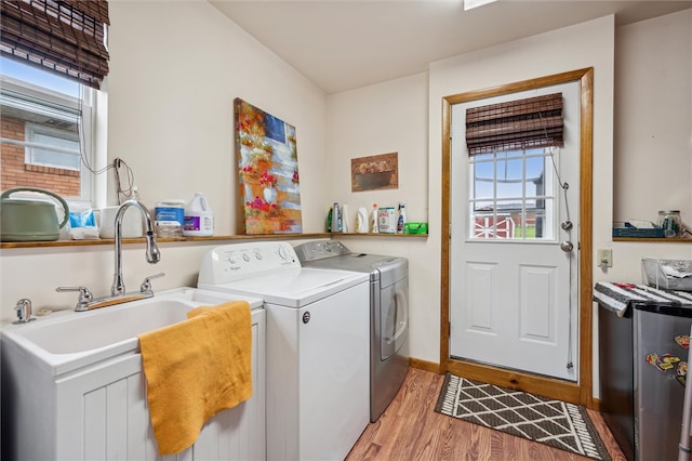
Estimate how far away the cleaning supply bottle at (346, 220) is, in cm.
275.0
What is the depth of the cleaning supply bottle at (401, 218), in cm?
250.4
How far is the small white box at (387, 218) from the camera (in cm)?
253.9
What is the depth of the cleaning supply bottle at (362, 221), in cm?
267.0
